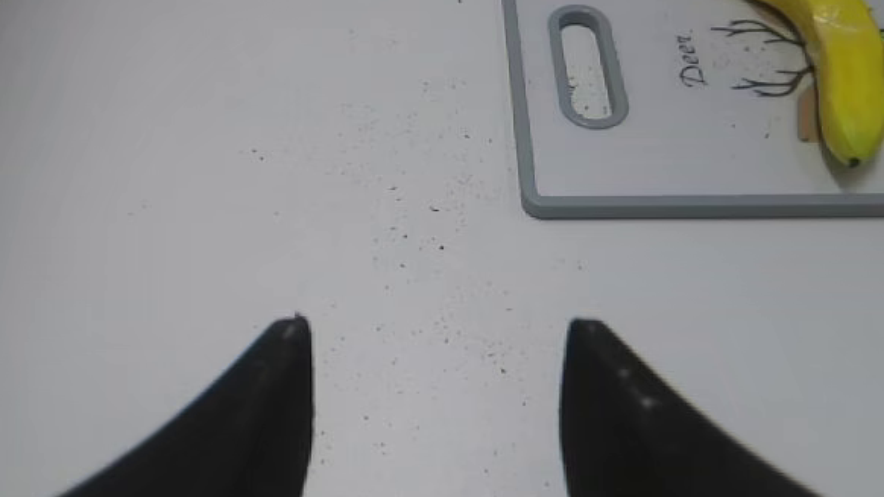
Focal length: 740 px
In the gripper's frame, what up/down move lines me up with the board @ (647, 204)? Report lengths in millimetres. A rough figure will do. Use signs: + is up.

-83

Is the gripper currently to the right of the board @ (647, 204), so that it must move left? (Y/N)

N

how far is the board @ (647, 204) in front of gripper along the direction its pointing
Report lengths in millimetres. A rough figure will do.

273

